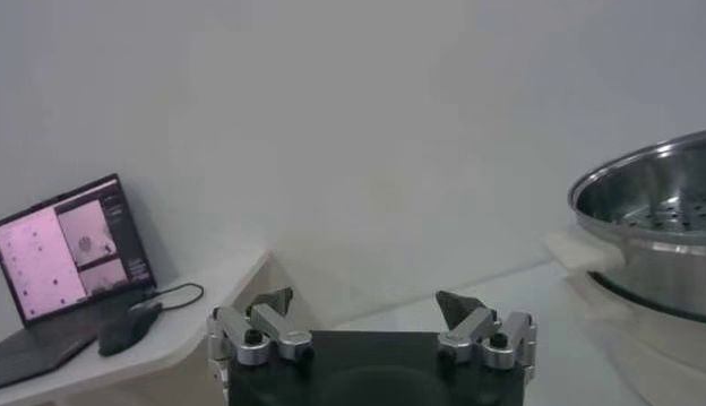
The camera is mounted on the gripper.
Pixel column 66, row 186 is less than 200cm from camera, true? True or false? True.
How much is the distance from pixel column 364, row 260 to pixel column 315, row 169 (centimeters)? Round it. The real-world distance between pixel column 364, row 260 and pixel column 315, row 169 is approximately 21cm.
How far off is pixel column 462, row 109 from whoever took this picture (centimeters)? Round it. The camera sees pixel column 462, row 109 at a depth of 68cm.
What's the depth of pixel column 364, row 260 in this frame (centimeters)? Round it. Seen from the camera, pixel column 364, row 260 lies at a depth of 76cm.
